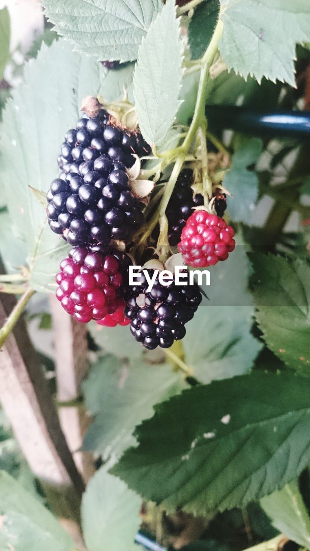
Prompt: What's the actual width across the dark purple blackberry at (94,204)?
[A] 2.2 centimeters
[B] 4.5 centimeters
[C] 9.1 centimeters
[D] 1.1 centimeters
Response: [A]

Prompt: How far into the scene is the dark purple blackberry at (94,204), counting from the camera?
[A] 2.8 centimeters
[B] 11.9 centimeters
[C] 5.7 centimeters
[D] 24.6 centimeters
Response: [B]

